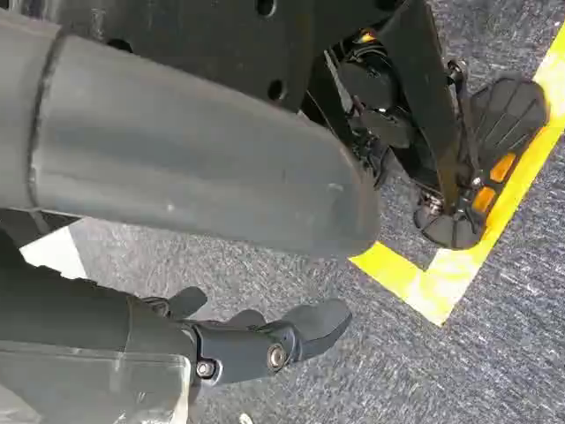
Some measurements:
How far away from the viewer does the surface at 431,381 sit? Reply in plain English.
The range from the camera to the surface at 431,381 is 38.9 cm.
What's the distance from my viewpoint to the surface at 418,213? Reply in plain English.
Relative to the camera, the surface at 418,213 sits at a depth of 39.8 cm.
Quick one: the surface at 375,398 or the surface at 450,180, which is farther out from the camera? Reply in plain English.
When the surface at 450,180 and the surface at 375,398 are compared by camera distance, the farther is the surface at 375,398.
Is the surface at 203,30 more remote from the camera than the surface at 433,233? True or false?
false
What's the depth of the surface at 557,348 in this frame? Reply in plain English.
The surface at 557,348 has a depth from the camera of 32.2 cm.
